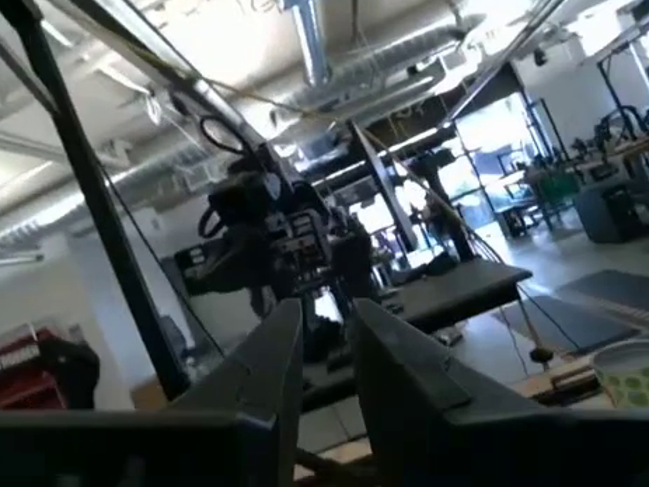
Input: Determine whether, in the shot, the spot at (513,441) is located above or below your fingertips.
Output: below
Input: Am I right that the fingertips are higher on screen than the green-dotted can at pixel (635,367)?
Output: yes
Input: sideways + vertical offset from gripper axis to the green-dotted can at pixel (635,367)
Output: 289mm to the right and 187mm down
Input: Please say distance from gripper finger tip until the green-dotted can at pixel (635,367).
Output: 416mm
